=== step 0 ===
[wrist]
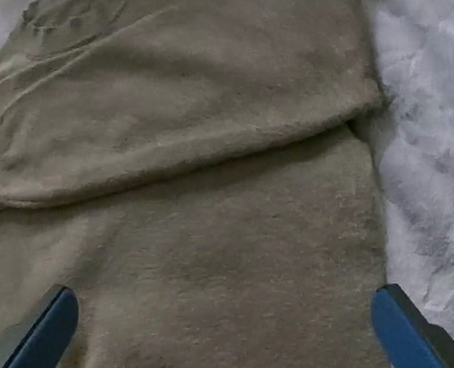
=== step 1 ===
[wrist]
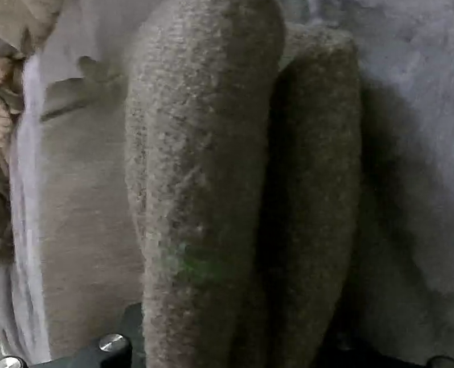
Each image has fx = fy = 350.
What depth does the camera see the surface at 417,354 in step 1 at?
7.5 centimeters
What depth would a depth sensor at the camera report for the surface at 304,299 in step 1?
6.8 centimeters
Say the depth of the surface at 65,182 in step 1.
19.6 centimeters
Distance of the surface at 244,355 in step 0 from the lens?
18.3 centimeters
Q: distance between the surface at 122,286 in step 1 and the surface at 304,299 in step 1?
10.3 centimeters
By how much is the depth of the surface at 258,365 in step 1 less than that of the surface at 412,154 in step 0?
9.9 centimeters
